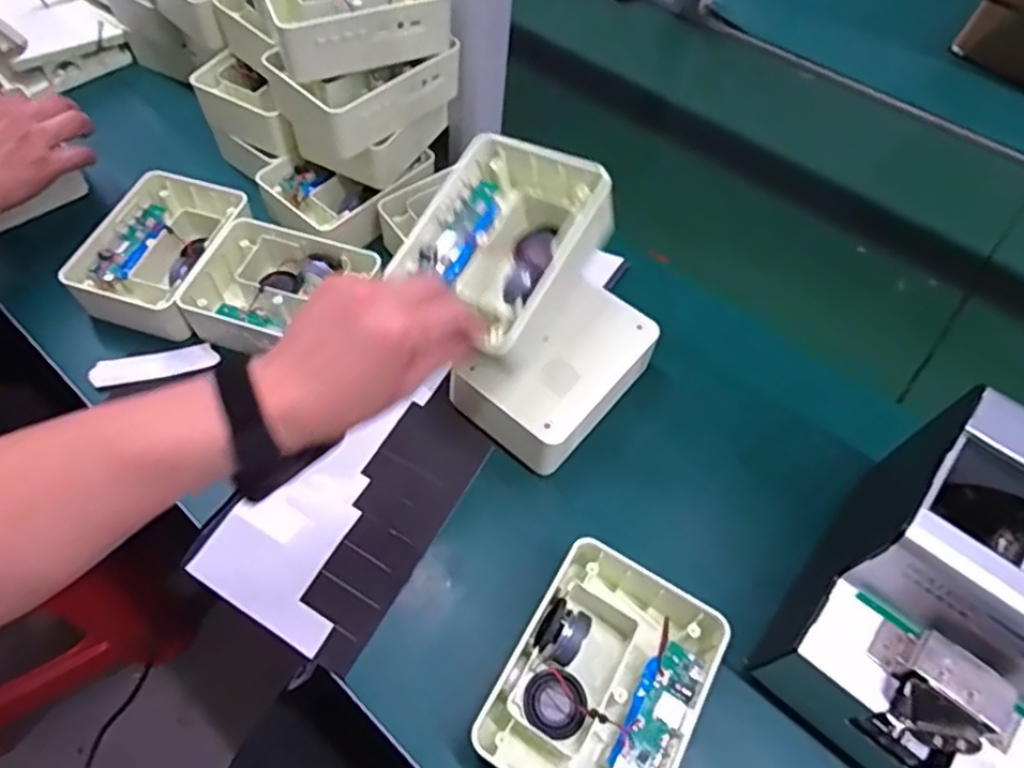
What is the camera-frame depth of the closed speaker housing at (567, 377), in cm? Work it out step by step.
Edges: (615, 295), (488, 435)
Physical span parallel to the image plane ≈ 14.8 cm
Span in pixels = √((615 − 488)² + (435 − 295)²) = 189 px
Focal length ≈ 670 px
Depth = focal length × physical span / span in pixels = 670 × 14.8 / 189 = 52.5 cm
